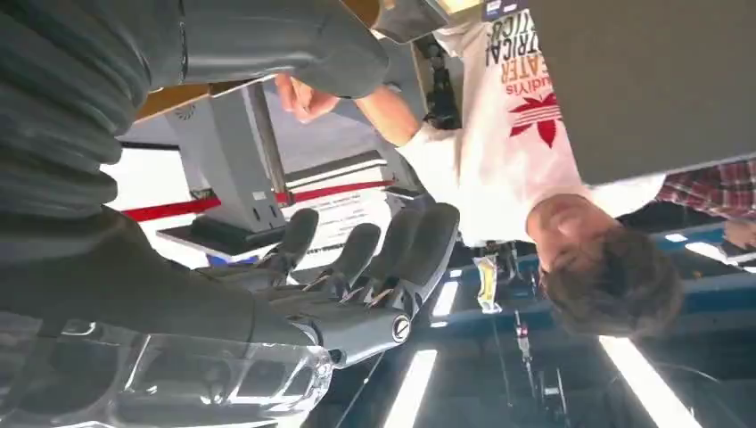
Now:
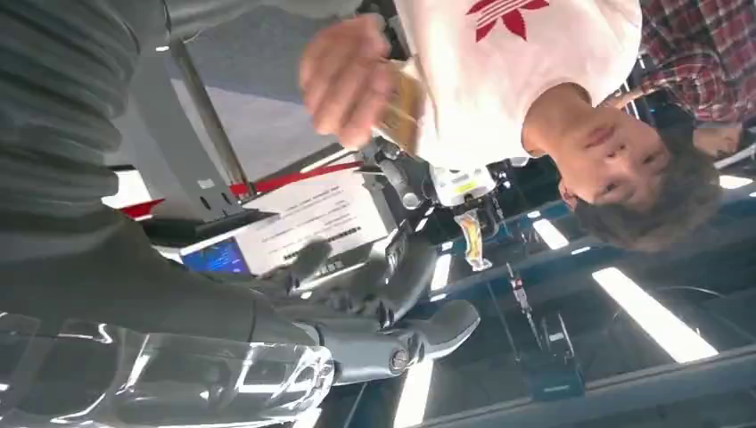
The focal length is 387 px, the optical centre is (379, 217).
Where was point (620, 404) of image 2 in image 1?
out of view
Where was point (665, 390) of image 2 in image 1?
out of view
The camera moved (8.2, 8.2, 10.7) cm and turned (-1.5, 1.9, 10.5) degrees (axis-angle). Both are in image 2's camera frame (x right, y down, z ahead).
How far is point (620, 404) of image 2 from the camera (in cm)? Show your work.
Match in image 1: out of view, so can't triangulate
Depth by eye: about 214.5 cm
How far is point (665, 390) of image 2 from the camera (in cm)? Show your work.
Match in image 1: out of view, so can't triangulate
Depth by eye: about 209.4 cm
